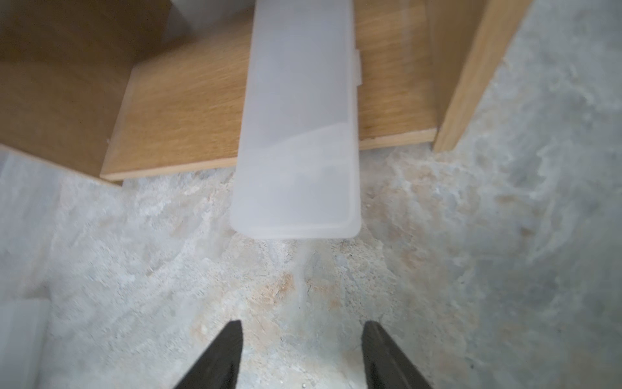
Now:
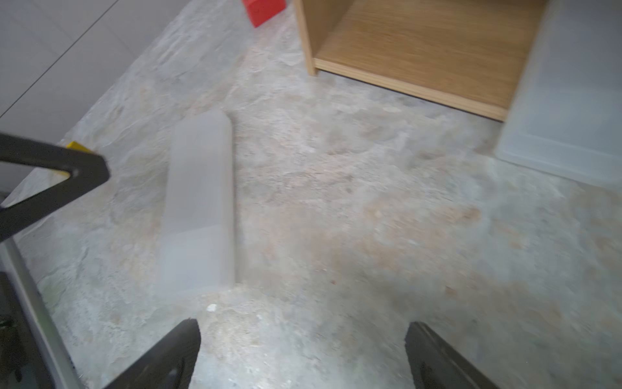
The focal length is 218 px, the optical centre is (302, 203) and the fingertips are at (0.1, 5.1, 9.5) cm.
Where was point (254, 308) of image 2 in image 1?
out of view
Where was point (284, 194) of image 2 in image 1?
[117, 350]
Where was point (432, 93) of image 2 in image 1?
[207, 163]
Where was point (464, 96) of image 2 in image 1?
[228, 156]
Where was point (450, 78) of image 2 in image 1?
[213, 140]
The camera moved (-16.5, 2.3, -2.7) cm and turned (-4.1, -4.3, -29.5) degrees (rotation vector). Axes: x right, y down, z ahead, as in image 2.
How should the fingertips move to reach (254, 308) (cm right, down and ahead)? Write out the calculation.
Same point in image 1: out of view, so can't triangulate
Depth ≈ 20.2 cm
Right of the camera ≈ -4.4 cm
Down from the camera ≈ 9.1 cm
Offset = (right, down, depth) - fingertips = (-4.4, 9.1, 20.2) - (0.1, 5.1, 9.5) = (-4.5, 4.0, 10.7) cm
Would closing now pinch that exact spot? no
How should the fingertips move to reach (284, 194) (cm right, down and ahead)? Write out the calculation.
Same point in image 1: (117, 350)
Lens distortion: small
Without the rotation = (117, 350) rotated by (4.1, 4.3, 29.5) degrees = (108, 226)
Disparity in x = 108 - 284 = -176 px
Pixels from centre = 108 - 302 = -194 px
Depth = (focal length × move right - pixels from centre × move ahead) / disparity = (218 × (-16.5) - (-194) × (-2.7)) / (-176) = (-3597 - 523.8) / (-176) = -4120.8 / (-176) = 23.4 cm
Right of the camera ≈ -1.9 cm
Down from the camera ≈ -0.8 cm
Offset = (right, down, depth) - fingertips = (-1.9, -0.8, 23.4) - (0.1, 5.1, 9.5) = (-2.0, -5.9, 13.9) cm
Would closing now pinch that exact spot? no
